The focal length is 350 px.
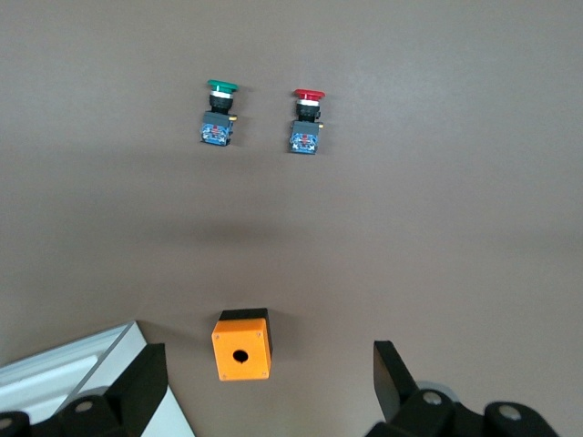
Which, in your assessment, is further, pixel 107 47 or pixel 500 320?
pixel 500 320

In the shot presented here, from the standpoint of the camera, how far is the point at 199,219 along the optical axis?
50.7 centimetres

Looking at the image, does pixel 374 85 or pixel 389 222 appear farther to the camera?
pixel 389 222

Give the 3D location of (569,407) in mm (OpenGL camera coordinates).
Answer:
(443, -301, -563)

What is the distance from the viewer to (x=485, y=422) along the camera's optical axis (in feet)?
0.320

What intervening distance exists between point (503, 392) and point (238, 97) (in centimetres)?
60.9

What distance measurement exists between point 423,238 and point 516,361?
0.853 ft

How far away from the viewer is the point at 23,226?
20.56 inches

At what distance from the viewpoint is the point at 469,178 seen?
474 millimetres

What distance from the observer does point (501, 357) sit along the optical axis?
1.787 ft

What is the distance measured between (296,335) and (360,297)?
0.118 meters

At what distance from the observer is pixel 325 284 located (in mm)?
525

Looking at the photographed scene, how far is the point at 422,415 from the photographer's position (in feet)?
0.317

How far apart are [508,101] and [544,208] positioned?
0.157 metres

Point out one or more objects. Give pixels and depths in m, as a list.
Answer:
- orange box [242, 344]: 0.488 m
- red button [306, 123]: 0.439 m

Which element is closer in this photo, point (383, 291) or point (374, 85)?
point (374, 85)

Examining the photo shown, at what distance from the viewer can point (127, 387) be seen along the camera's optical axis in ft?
0.375

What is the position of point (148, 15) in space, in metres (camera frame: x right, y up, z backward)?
(-0.182, 0.257, -0.438)
